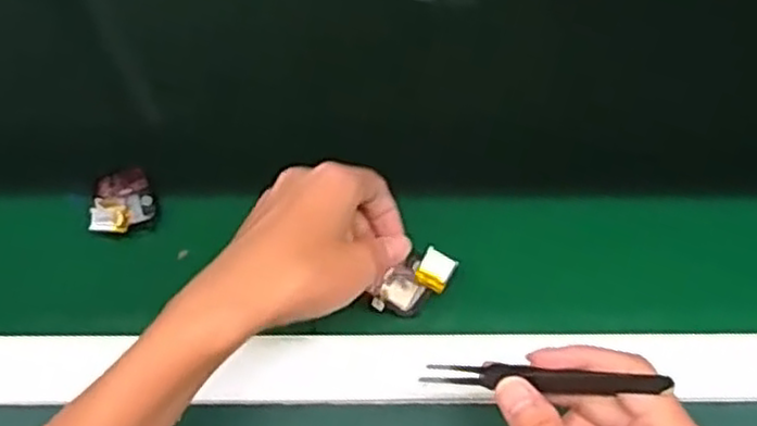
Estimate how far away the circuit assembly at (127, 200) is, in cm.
49.1
